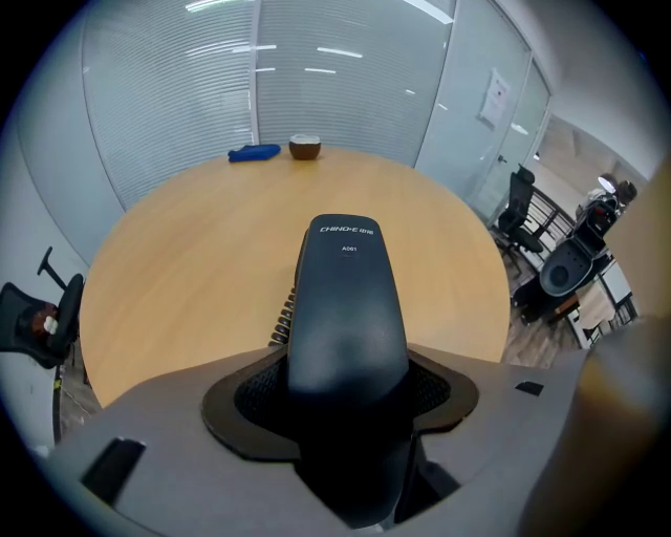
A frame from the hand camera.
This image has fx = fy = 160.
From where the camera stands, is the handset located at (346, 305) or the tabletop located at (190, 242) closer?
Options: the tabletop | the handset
the handset
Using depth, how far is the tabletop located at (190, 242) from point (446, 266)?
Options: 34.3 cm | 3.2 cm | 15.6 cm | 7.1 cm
34.3 cm
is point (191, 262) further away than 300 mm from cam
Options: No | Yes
No
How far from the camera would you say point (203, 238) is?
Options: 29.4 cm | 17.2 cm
17.2 cm
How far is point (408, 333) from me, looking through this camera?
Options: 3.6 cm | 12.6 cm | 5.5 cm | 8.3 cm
12.6 cm
